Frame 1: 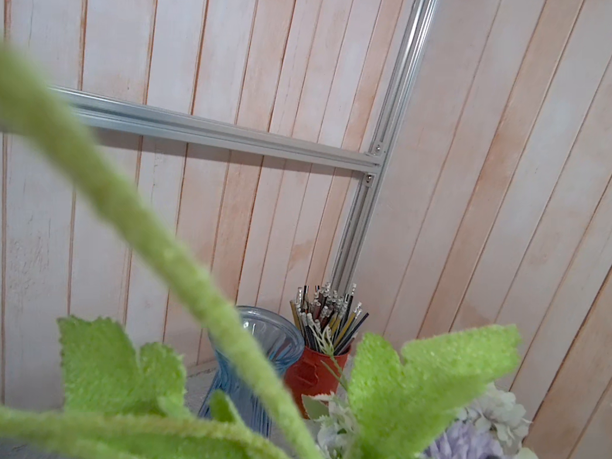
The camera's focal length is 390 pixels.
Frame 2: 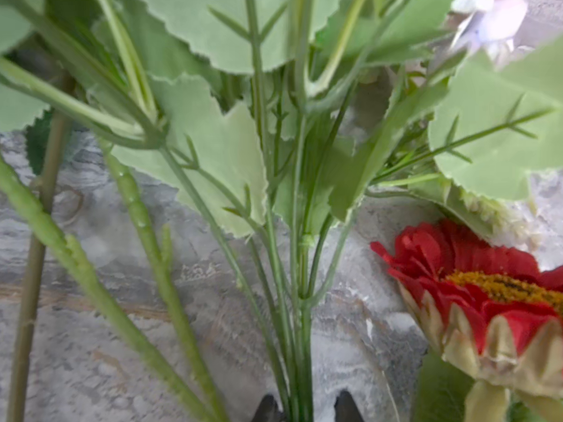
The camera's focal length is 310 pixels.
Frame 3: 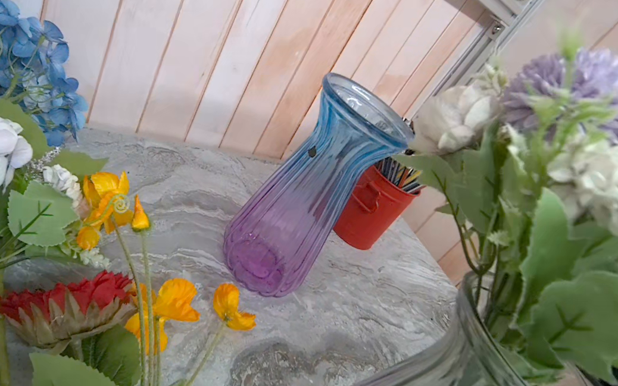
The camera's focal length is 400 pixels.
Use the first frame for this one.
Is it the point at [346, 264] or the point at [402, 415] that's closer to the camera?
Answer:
The point at [402, 415]
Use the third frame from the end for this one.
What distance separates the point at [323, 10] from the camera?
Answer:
~0.651 metres
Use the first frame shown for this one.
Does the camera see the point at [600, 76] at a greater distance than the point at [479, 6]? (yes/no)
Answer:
No
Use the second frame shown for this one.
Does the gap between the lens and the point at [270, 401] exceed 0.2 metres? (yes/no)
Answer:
No
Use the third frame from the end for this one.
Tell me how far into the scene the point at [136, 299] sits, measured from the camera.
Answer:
~0.582 metres
